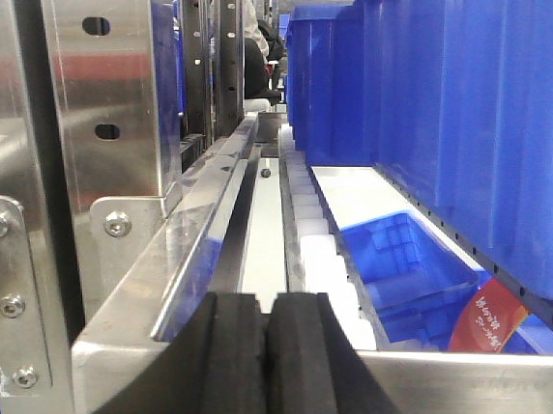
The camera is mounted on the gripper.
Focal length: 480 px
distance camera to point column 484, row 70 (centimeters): 24.1
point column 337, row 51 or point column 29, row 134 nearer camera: point column 29, row 134
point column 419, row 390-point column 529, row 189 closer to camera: point column 419, row 390
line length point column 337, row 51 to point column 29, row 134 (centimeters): 36.7
